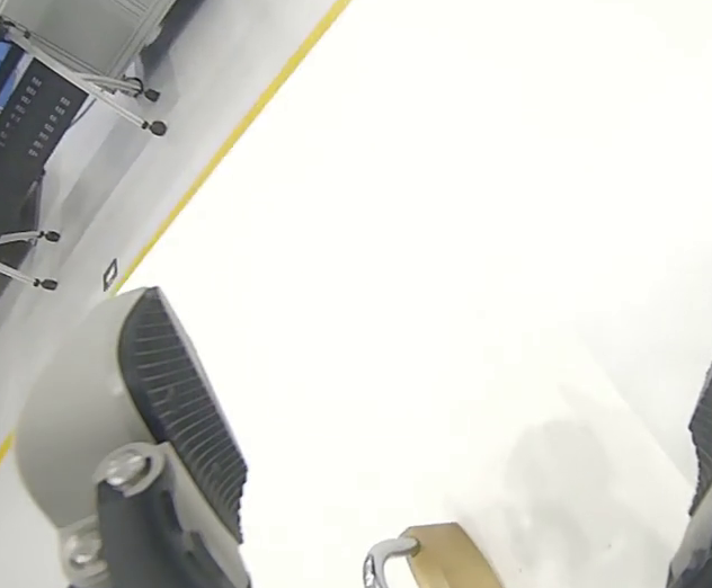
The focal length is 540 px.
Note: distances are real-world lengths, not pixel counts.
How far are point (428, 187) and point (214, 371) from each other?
19.1cm

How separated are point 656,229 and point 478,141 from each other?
11.0 centimetres

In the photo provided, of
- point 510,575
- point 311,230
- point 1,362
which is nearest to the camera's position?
point 510,575

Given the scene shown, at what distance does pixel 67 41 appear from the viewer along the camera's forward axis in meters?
2.779

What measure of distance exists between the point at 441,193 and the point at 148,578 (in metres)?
0.237

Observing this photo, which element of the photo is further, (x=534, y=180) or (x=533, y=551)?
(x=534, y=180)

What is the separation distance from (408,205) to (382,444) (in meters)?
0.127

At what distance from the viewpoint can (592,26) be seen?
0.245 m

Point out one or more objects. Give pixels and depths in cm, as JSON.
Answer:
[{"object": "brass padlock", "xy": [448, 575], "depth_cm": 18.8}]

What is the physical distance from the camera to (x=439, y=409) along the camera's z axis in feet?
0.796

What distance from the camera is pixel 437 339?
255 millimetres

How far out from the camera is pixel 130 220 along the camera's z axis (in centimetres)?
251.5

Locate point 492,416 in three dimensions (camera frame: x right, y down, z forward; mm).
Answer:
(58, 52, 222)

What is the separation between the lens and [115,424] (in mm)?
94

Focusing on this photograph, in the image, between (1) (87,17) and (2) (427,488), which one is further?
(1) (87,17)

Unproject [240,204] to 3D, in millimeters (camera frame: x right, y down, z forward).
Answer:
(-83, -65, 418)

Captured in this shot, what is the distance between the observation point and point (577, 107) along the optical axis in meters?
0.236

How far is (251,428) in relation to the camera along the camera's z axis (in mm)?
332
